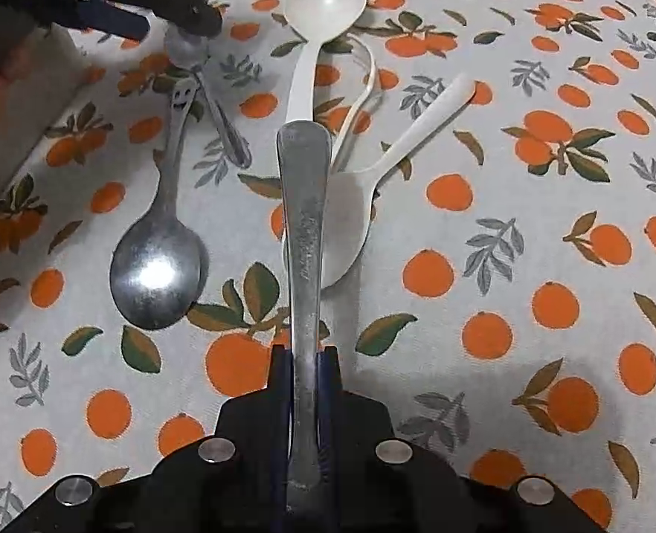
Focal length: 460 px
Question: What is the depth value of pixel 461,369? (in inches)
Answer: 6.3

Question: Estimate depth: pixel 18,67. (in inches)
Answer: 5.9

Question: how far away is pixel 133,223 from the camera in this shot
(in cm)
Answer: 20.8

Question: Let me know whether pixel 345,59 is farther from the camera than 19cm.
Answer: yes

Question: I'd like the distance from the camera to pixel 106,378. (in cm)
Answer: 17.1

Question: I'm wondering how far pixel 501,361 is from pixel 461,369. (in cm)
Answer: 1.6

